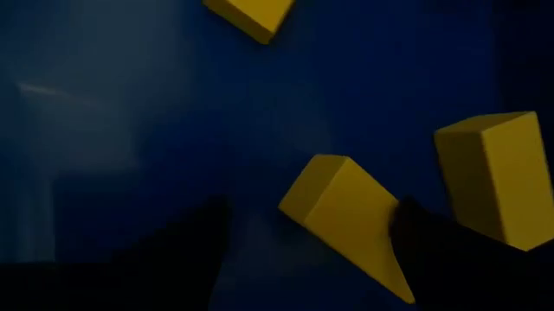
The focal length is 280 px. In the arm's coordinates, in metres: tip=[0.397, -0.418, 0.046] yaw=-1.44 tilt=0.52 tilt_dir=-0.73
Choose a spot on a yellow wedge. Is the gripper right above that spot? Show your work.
Yellow wedge: pixel (342, 212)
Where the gripper would land: (306, 204)
Error right in the image ≈ 0.005 m
Error up in the image ≈ 0.000 m
Image right, in the arm's axes = (cos(yaw), sin(yaw)) = (cos(-1.44), sin(-1.44)) = (0.130, -0.991)
Image up, in the arm's axes = (-sin(yaw), cos(yaw)) = (0.991, 0.130)
Move = error right * image right + error up * image up = 0.005 * (0.130, -0.991) + 0.000 * (0.991, 0.130) = (0.001, -0.005) m
Goal = tip + move = (0.397, -0.418) + (0.001, -0.005) = (0.398, -0.423) m
Length of the move = sqrt(0.001^2 + (-0.005)^2) = 0.005 m
Lined up (within 0.02 m)? 0.005 < 0.02, so yes
